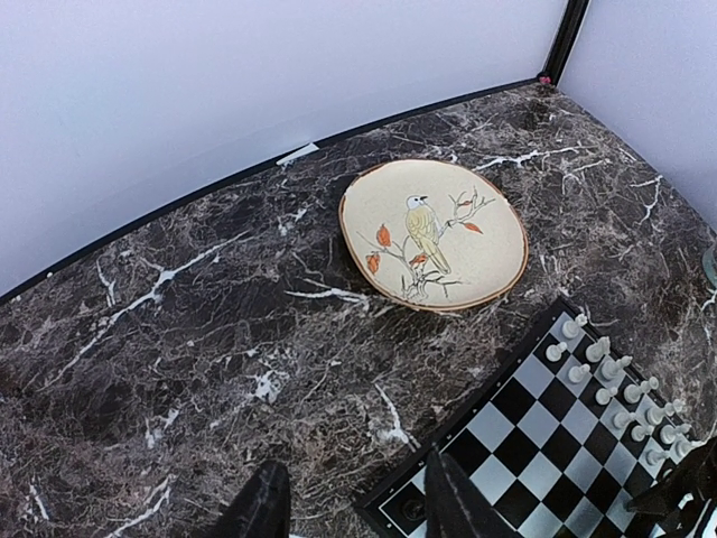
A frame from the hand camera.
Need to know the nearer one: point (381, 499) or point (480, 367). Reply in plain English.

Comparing how far point (381, 499) and point (480, 367) are from the camera, the nearer is point (381, 499).

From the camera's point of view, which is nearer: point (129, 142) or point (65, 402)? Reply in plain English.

Between point (65, 402) and point (129, 142), the nearer to the camera turns out to be point (65, 402).

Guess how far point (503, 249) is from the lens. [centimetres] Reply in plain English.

By my estimate, point (503, 249) is 38.5 cm from the camera.

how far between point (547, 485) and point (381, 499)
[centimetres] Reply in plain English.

Point (381, 499) lies at a distance from point (547, 485) of about 14.0 cm.

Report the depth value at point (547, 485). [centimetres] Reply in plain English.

Point (547, 485) appears at a camera distance of 25.6 cm.

